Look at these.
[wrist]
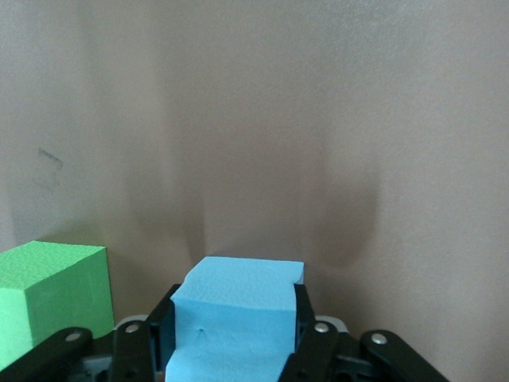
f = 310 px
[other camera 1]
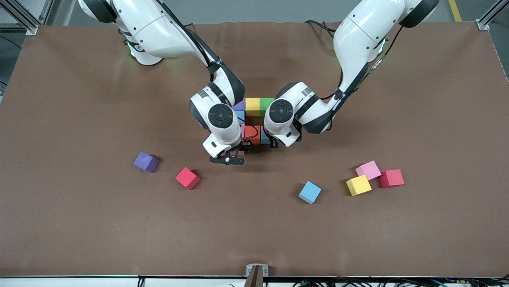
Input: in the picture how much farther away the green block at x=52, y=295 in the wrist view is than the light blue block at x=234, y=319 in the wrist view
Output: around 3.4 cm
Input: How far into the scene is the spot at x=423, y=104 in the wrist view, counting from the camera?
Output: around 15.0 cm
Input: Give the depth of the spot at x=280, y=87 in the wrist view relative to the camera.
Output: around 16.3 cm
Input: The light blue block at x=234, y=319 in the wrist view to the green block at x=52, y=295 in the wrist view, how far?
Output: around 10.7 cm
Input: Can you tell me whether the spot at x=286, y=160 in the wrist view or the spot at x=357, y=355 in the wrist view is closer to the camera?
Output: the spot at x=357, y=355 in the wrist view
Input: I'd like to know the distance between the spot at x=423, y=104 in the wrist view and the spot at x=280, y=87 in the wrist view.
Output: around 7.1 cm
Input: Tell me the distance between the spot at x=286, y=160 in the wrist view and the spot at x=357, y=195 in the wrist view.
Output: around 4.2 cm
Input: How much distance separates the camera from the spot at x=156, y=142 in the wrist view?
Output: around 18.4 cm
